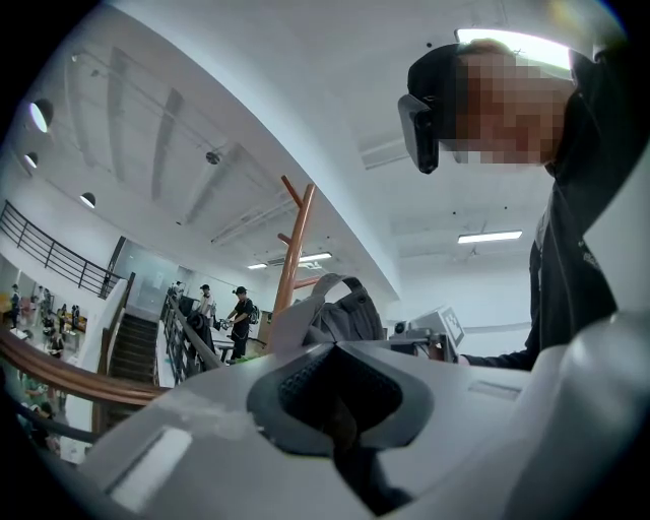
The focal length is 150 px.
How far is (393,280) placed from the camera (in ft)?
9.291

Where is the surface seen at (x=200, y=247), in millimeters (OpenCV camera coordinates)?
(-4847, -570, 4862)

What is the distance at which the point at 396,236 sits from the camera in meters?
3.279

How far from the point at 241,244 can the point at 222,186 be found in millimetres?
2599

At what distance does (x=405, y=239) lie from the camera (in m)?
3.357

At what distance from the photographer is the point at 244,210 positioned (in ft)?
11.159

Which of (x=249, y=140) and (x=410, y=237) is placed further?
(x=410, y=237)

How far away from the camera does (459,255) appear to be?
3.352 m

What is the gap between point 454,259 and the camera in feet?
11.085

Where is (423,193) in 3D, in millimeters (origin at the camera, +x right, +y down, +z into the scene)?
(1644, -1195, 2290)

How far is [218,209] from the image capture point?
11.387ft

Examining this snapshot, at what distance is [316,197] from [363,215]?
0.784 meters

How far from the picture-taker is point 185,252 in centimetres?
442.5

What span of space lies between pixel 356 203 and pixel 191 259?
20.286ft

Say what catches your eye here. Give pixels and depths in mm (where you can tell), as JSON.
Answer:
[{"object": "coat rack", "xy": [296, 250], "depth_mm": 324}, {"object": "cap", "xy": [340, 313]}]

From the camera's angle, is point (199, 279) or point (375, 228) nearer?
point (375, 228)

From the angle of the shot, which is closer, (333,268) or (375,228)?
(375,228)

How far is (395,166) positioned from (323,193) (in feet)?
5.661
